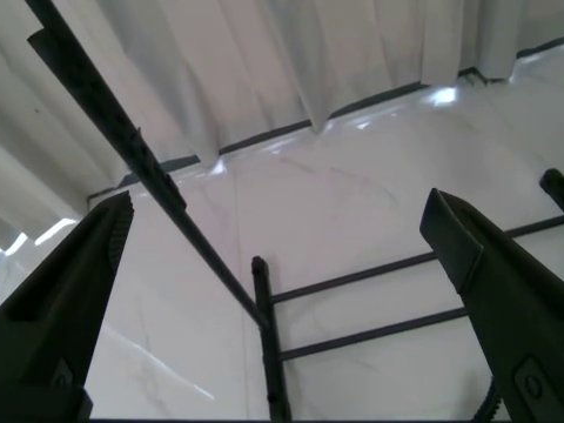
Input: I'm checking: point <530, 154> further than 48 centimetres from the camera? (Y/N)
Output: Y
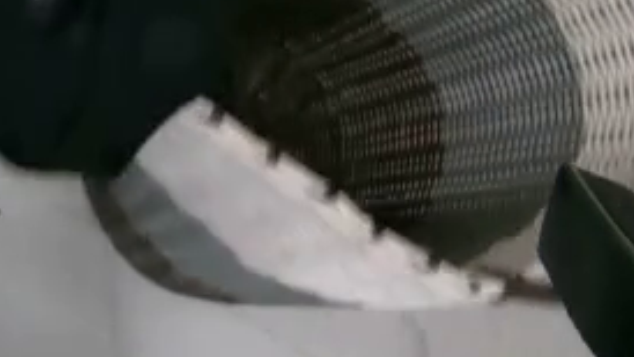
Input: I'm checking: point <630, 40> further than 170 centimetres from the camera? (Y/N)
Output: N
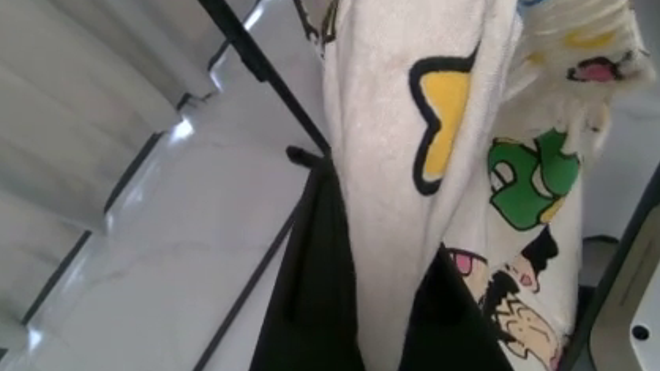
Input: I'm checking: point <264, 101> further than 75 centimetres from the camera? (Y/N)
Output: Y
